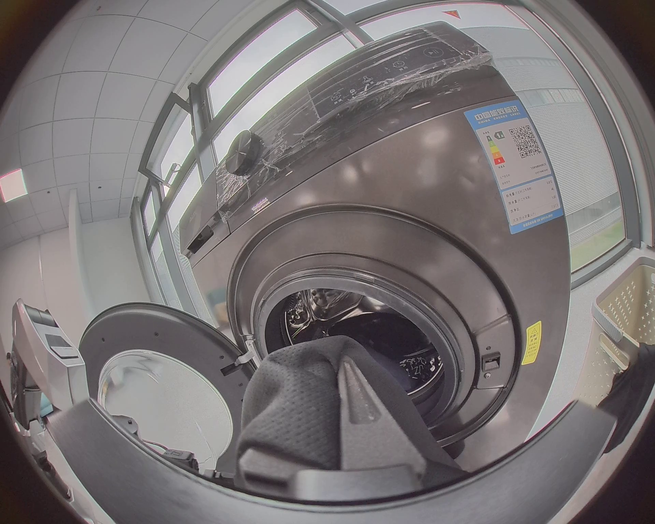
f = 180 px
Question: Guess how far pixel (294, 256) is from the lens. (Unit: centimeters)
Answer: 21.6 cm.

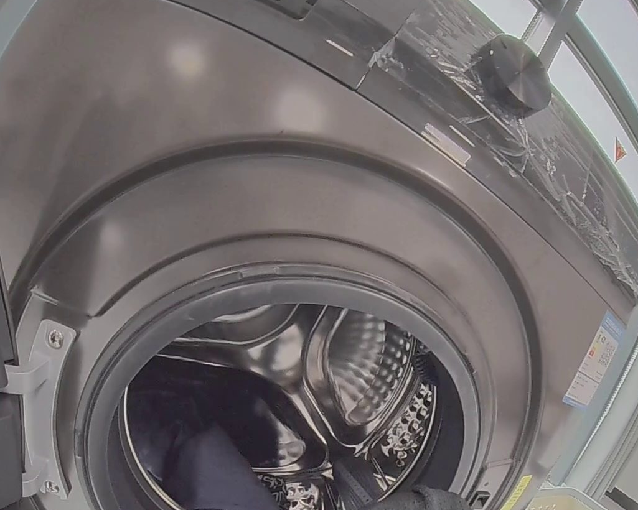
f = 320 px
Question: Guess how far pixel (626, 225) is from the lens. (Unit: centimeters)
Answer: 22.9 cm.

